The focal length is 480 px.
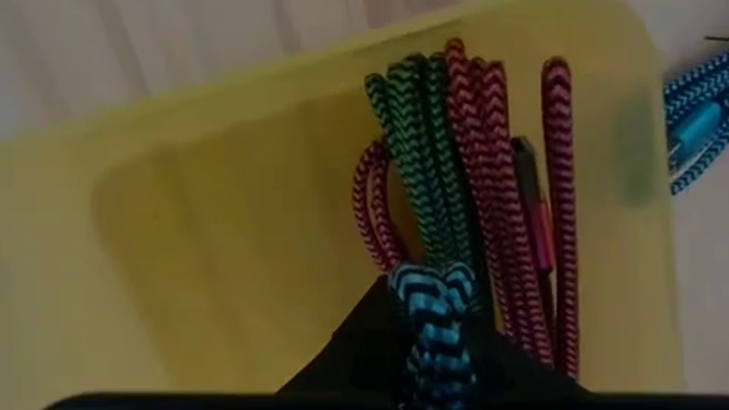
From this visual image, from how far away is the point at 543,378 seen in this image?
0.06 metres

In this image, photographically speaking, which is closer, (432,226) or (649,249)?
(432,226)

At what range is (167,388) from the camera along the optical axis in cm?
13.6

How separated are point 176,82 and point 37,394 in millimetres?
94

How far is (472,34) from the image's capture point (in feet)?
0.44

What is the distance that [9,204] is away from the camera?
0.389 ft

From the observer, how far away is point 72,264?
0.12m

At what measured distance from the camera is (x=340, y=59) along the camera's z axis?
12.7 centimetres

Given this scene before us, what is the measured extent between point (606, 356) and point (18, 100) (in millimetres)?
195

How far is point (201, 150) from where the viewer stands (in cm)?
12.5

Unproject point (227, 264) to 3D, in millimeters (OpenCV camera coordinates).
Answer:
(-38, 17, 132)

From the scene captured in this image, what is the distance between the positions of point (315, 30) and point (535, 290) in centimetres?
8.5

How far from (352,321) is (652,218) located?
126mm

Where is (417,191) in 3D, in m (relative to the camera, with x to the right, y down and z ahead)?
(0.012, -0.003, 0.107)

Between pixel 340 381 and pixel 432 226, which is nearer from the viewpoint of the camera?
pixel 340 381

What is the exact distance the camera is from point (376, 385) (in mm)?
60

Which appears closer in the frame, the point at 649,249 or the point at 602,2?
the point at 602,2
